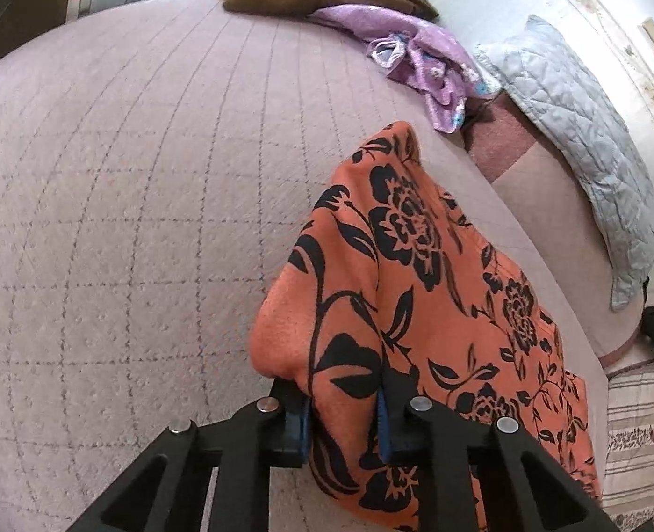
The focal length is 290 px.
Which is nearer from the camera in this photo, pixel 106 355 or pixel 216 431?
pixel 216 431

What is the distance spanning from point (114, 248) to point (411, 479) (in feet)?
0.561

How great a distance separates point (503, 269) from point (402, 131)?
160mm

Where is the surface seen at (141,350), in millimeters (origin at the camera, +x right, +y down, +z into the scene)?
(-79, 35, 99)

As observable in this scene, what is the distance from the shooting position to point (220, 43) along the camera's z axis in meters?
0.225

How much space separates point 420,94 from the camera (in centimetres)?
37.8

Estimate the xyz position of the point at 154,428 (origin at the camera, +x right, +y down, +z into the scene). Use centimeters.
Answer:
(-7.1, 6.5, 8.7)

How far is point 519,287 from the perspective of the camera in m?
0.237

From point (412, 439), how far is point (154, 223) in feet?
0.471

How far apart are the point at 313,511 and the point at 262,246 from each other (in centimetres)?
14.1

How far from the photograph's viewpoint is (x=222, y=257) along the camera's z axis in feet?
0.454

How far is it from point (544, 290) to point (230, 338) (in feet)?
1.539

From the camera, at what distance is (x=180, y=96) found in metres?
0.169

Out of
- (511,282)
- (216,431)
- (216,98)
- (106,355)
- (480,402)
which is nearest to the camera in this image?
(216,431)

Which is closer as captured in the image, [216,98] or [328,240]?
[328,240]

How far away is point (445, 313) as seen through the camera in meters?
0.170

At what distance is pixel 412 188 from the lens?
0.185 metres

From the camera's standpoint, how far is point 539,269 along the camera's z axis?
39.7 centimetres

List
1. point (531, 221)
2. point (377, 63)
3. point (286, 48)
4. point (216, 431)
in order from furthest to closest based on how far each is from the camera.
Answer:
point (531, 221)
point (377, 63)
point (286, 48)
point (216, 431)

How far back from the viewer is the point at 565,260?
44.3cm

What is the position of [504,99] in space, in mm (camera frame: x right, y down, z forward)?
(334, -324, 404)

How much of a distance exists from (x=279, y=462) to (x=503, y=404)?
187mm
